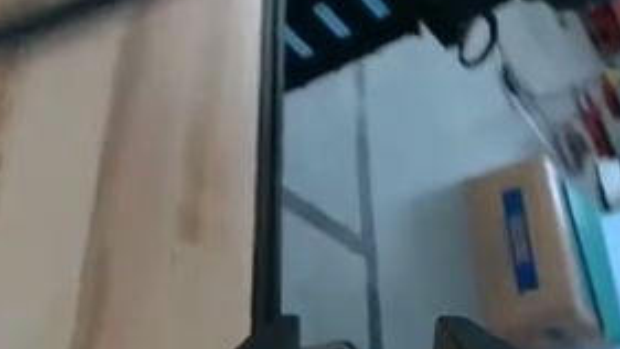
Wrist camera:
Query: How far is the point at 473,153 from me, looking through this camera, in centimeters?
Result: ~345.3 cm.
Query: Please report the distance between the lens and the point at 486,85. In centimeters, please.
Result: ~405.7 cm.
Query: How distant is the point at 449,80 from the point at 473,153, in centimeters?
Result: ~38.3 cm.
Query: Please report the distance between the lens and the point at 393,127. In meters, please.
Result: ~2.812 m.
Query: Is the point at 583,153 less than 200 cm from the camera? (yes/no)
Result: No.
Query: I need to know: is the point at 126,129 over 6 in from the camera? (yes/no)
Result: Yes.
